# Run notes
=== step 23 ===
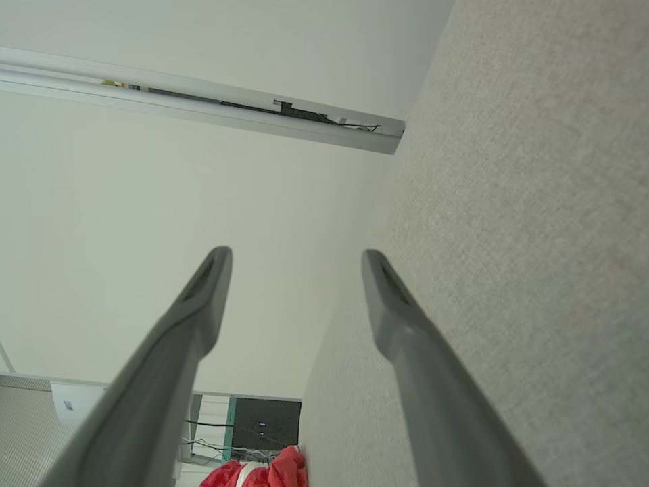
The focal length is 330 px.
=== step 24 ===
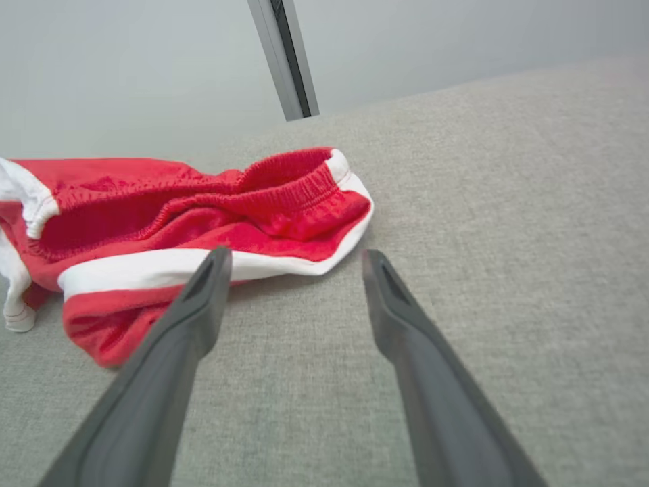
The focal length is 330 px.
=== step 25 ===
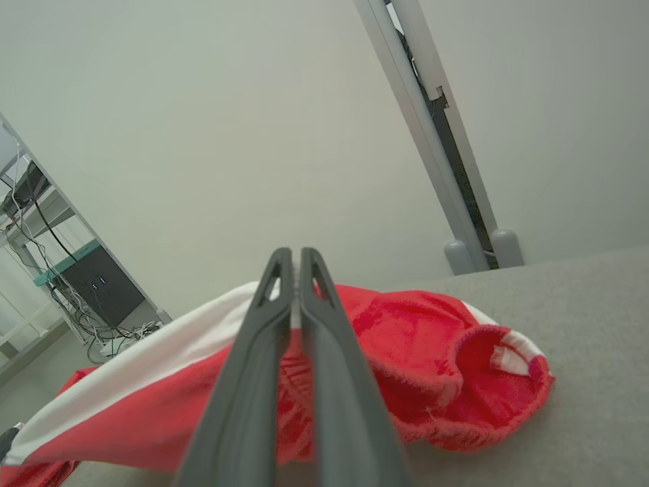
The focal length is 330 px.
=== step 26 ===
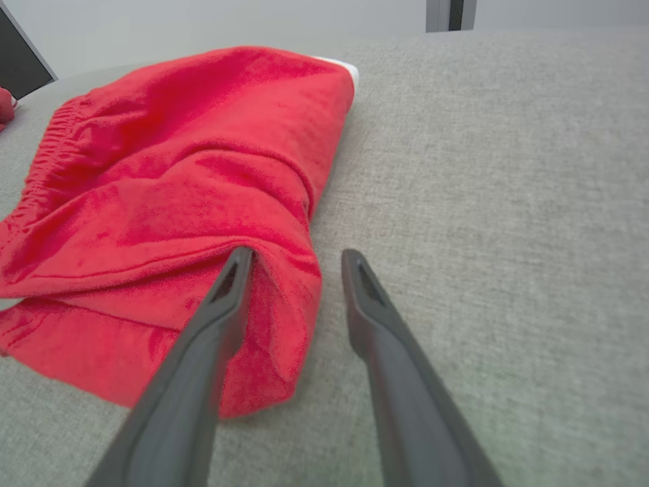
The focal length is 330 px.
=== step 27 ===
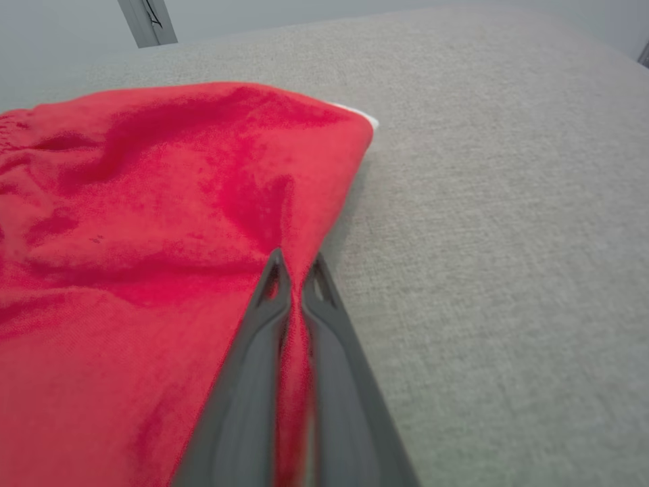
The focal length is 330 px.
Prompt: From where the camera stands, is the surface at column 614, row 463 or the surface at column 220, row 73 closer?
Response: The surface at column 614, row 463

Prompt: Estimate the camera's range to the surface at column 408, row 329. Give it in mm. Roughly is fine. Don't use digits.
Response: One hundred seventeen millimetres

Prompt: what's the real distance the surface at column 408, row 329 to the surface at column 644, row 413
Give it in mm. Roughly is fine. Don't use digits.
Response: Seventy-four millimetres

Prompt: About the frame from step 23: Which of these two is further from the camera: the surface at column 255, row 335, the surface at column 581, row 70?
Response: The surface at column 255, row 335

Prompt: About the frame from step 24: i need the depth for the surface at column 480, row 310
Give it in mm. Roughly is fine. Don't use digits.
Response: One hundred forty-five millimetres

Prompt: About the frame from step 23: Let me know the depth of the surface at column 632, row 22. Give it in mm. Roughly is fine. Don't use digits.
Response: One hundred thirty-two millimetres

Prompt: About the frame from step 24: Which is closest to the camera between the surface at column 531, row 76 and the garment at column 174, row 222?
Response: The garment at column 174, row 222

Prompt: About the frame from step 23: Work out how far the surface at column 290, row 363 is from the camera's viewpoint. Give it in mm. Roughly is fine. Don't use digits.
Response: One thousand ninety-three millimetres

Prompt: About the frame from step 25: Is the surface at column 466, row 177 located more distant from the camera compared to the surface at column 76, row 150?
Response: No

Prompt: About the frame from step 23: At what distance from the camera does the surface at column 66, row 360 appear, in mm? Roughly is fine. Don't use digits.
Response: One thousand twenty-three millimetres

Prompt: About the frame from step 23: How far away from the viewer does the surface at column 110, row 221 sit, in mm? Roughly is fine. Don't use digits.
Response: Seven hundred forty-three millimetres

